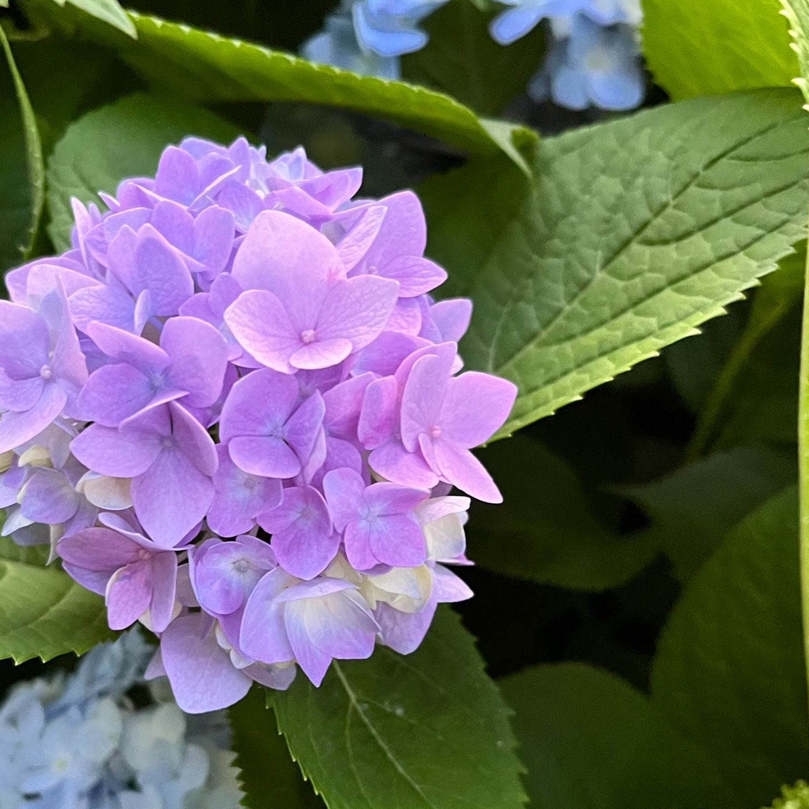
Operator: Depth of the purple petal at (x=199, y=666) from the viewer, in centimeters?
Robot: ~34.7 cm.
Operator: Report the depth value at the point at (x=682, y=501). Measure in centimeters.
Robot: ~49.4 cm.
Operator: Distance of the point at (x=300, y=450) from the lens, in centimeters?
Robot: ~33.3 cm.
